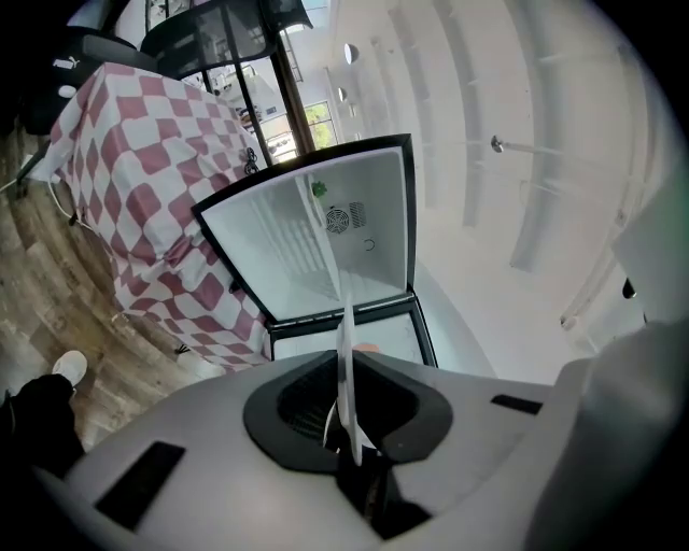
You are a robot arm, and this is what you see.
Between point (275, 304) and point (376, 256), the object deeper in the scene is point (376, 256).
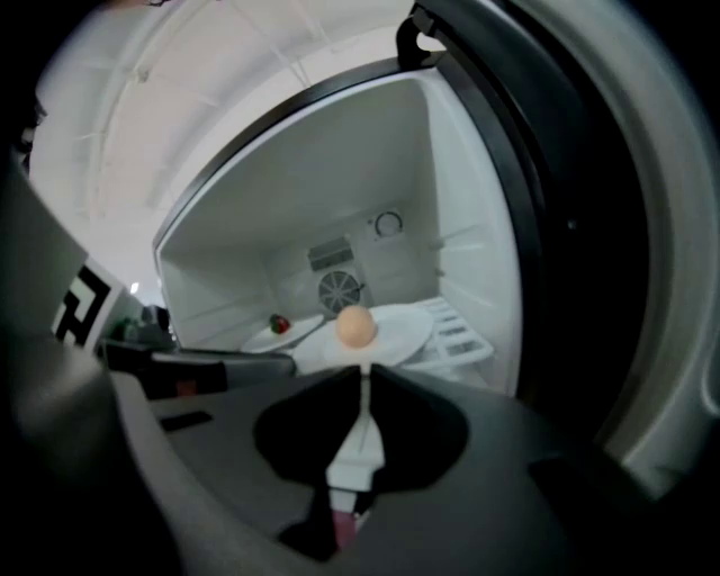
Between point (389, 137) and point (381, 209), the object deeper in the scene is point (381, 209).
